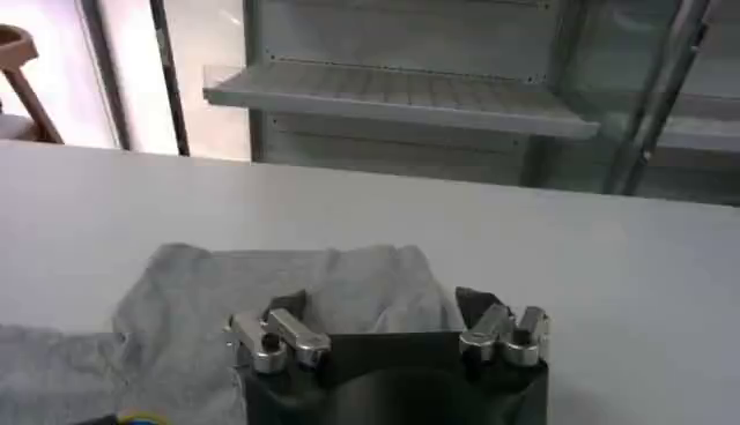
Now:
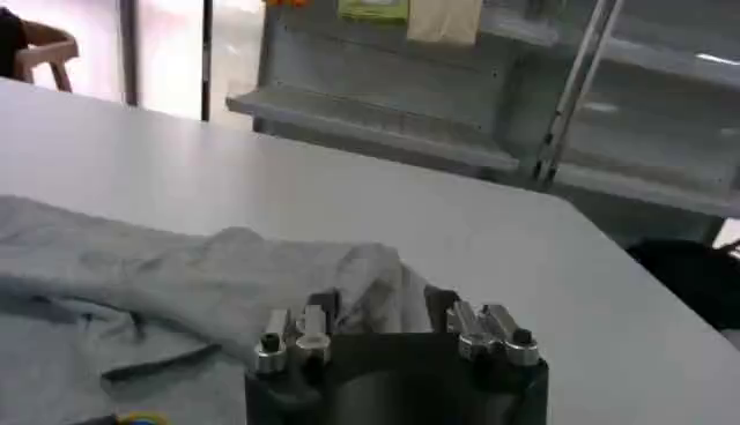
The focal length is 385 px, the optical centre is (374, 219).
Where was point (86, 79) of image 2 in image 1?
[61, 81]
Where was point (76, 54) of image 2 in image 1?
[35, 54]
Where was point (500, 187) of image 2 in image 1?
[640, 207]
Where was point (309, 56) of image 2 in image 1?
[304, 16]
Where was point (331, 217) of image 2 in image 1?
out of view
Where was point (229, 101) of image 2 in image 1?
[209, 92]
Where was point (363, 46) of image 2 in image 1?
out of view
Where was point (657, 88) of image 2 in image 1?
out of view
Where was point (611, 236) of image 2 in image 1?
[707, 196]
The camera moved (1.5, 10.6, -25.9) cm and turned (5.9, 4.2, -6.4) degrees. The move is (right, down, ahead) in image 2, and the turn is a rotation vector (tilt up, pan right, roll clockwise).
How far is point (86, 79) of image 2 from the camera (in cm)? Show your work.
Match in image 1: (61, 81)
Lens distortion: small
With the camera's turn undone = (61, 81) rotated by (-5.9, -4.2, 6.4) degrees = (40, 81)
Parallax in x = 40 - 86 = -46 px
Pixels from centre = 40 - 374 = -334 px
Depth = (focal length * move right - pixels from centre * move ahead) / parallax = (385 * 1.5 - (-334) * (-25.9)) / (-46) = (577.5 - 8650.6) / (-46) = -8073.1 / (-46) = 175.5 cm
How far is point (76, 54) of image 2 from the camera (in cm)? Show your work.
Match in image 1: (35, 54)
Lens distortion: small
With the camera's turn undone = (35, 54) rotated by (-5.9, -4.2, 6.4) degrees = (18, 51)
Parallax in x = 18 - 76 = -58 px
Pixels from centre = 18 - 374 = -356 px
Depth = (focal length * move right - pixels from centre * move ahead) / parallax = (385 * 1.5 - (-356) * (-25.9)) / (-58) = (577.5 - 9220.4) / (-58) = -8642.9 / (-58) = 149.0 cm
